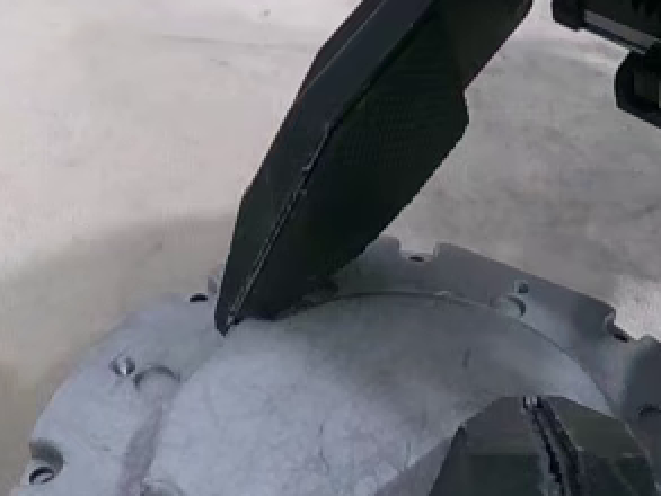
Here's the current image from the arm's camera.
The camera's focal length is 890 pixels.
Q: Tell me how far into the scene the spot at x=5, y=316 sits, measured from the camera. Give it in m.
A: Around 0.174 m.
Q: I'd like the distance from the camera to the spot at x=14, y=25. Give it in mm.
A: Around 242 mm.
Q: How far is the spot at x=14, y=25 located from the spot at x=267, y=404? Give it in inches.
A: Around 6.5 in.
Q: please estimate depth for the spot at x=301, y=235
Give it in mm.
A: Around 125 mm.
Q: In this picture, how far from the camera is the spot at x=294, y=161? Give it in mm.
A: Around 125 mm.
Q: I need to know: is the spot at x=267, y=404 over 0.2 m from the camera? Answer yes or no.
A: No.
